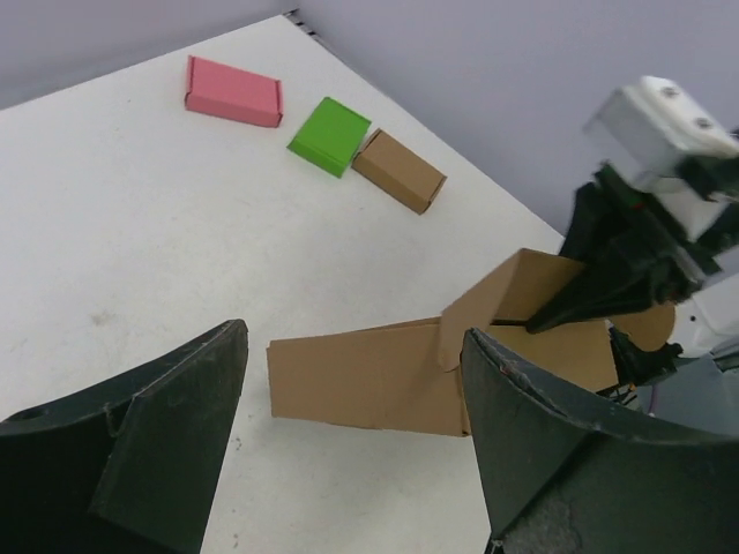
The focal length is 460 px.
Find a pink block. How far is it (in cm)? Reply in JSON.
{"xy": [222, 91], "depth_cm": 61.7}
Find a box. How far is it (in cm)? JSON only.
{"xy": [386, 162], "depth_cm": 68.0}
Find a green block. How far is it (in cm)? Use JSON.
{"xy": [329, 139], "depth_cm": 65.9}
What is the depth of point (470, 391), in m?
0.131
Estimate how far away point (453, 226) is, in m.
0.710
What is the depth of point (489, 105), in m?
0.803
